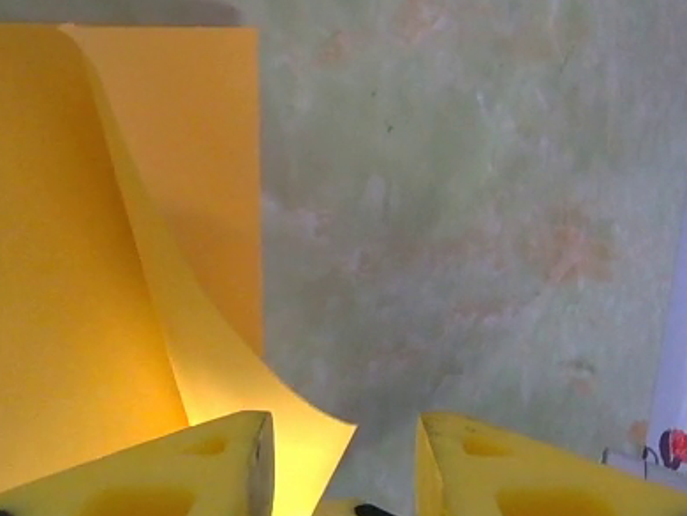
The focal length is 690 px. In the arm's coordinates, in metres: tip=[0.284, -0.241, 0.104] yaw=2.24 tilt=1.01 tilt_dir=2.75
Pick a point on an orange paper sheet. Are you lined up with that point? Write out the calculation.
Orange paper sheet: pixel (64, 176)
Spot straight below the gripper: (7, 300)
Error right in the image ≈ 0.013 m
Error up in the image ≈ 0.026 m
Image right, in the arm's axes = (cos(yaw), sin(yaw)) = (cos(2.24), sin(2.24)) = (-0.620, 0.784)
Image up, in the arm's axes = (-sin(yaw), cos(yaw)) = (-0.784, -0.620)
Move = error right · image right + error up · image up = 0.013 · (-0.620, 0.784) + 0.026 · (-0.784, -0.620) = (-0.028, -0.006) m
Target = tip + move = (0.284, -0.241) + (-0.028, -0.006) = (0.256, -0.247) m
Length of the move = √((-0.028)² + (-0.006)²) = 0.029 m
Lined up (within 0.02 m)? 0.029 ≥ 0.02, so no
